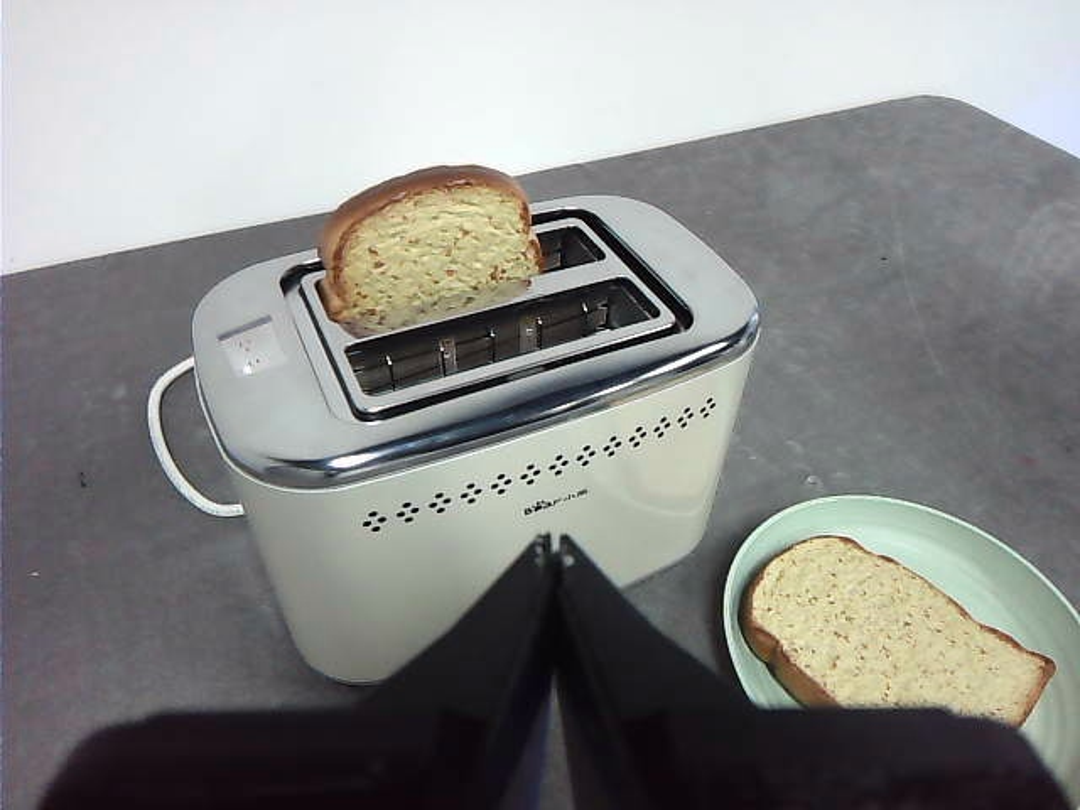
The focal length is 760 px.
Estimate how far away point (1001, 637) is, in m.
0.407
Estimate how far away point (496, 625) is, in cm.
9.6
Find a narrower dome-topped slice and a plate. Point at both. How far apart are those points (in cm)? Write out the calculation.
Narrower dome-topped slice: pixel (431, 252), depth ≈ 35.5 cm
Plate: pixel (954, 532), depth ≈ 46.3 cm
Offset in the image plane ≈ 33.2 cm
Depth offset = 46.3 − 35.5 = 10.8 cm
Distance = √(offset in the image plane² + depth offset²) = √(33.2² + 10.8²) = 34.9 cm
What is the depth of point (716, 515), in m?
0.497
